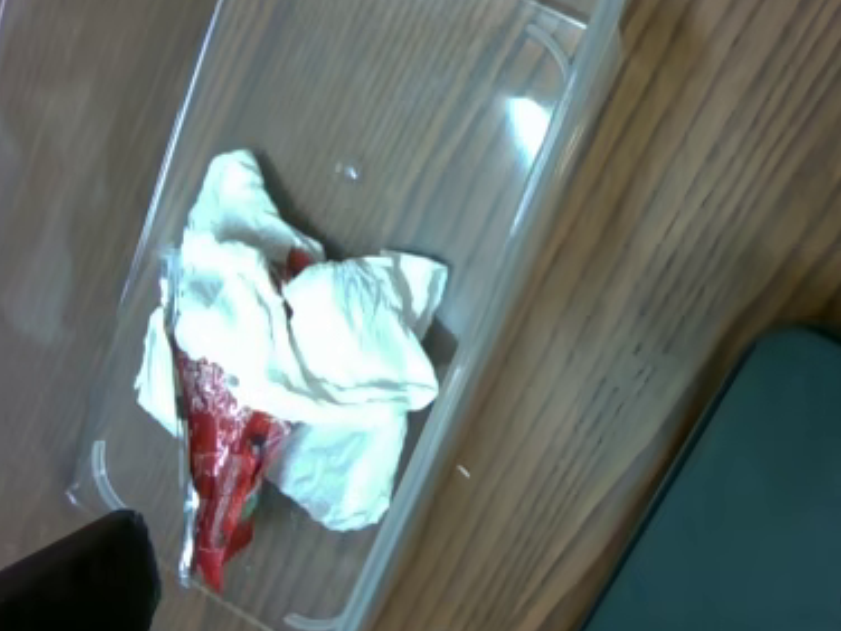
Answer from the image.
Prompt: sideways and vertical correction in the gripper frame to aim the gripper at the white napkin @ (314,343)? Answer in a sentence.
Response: The gripper should go 67 millimetres to the left and 56 millimetres down.

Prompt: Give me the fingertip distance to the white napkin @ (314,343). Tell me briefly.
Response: Estimated at 179 millimetres.

